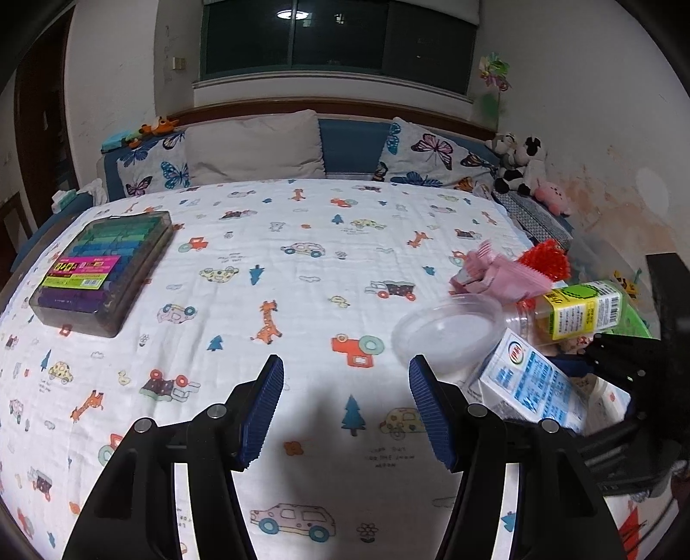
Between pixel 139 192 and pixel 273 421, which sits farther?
pixel 139 192

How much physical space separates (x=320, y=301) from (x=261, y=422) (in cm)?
18.2

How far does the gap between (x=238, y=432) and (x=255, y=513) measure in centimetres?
11.5

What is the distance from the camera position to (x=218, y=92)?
1.274 metres

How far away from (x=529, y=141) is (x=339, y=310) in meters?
1.360

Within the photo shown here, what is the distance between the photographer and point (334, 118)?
3.773 ft

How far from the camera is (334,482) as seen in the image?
142 mm

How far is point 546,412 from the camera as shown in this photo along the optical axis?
0.127m

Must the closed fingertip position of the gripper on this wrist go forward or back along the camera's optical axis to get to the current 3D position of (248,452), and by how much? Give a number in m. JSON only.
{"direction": "back", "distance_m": 0.066}

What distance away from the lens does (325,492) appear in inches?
5.36

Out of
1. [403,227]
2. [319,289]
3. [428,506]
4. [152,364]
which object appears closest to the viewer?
[428,506]

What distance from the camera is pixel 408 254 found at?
0.331 m

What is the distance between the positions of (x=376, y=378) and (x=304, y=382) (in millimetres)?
57

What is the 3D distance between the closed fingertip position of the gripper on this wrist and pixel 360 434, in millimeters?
77

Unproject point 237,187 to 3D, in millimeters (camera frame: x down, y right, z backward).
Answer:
(-204, -206, -456)

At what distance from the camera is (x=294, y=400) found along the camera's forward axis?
18.4 centimetres

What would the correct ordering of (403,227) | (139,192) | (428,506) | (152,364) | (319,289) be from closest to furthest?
(428,506)
(152,364)
(319,289)
(403,227)
(139,192)

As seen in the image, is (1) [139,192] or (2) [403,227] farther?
(1) [139,192]

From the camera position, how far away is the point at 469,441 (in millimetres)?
64

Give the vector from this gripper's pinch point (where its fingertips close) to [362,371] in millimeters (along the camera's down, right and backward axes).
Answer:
(28, 15, -77)

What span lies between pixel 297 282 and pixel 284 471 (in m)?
0.185

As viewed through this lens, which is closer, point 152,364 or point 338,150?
point 152,364

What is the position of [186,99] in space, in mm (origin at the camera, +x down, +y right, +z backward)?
(-1279, -1037, -1165)

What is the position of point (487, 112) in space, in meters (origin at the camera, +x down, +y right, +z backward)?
(-1.250, 0.990, -1.317)

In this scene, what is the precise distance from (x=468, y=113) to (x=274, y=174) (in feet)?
5.359

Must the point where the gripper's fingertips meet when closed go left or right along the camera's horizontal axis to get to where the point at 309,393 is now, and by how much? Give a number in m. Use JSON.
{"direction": "left", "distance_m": 0.026}

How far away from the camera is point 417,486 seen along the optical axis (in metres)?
0.140
